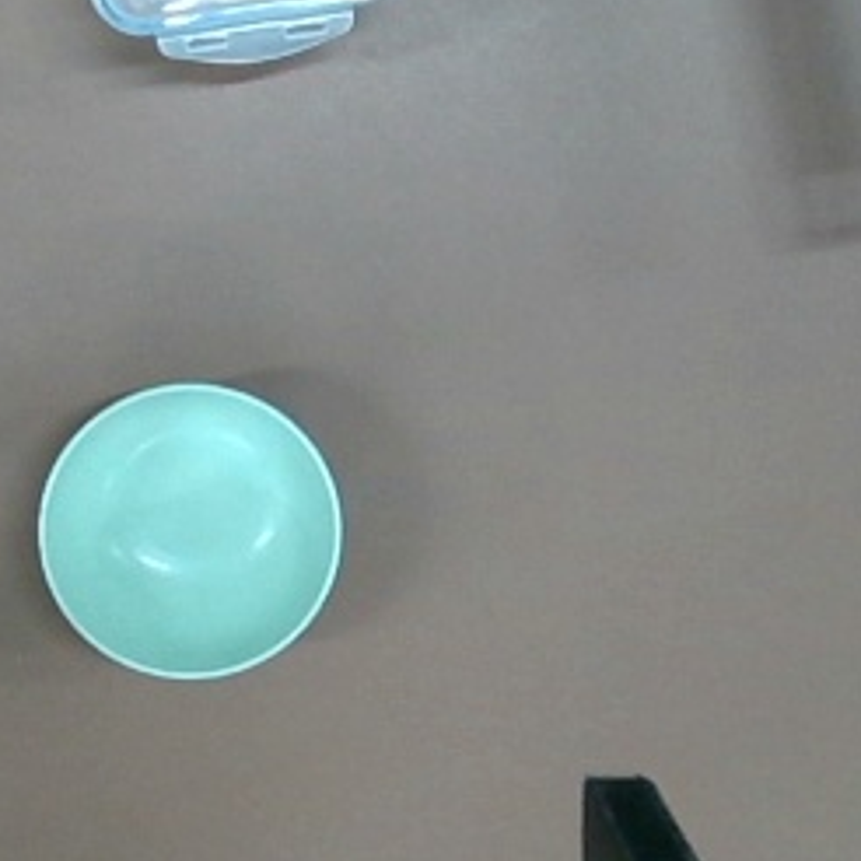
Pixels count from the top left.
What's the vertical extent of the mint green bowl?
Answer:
About 0.025 m
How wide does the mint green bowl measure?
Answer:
About 0.138 m
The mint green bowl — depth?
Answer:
About 0.639 m
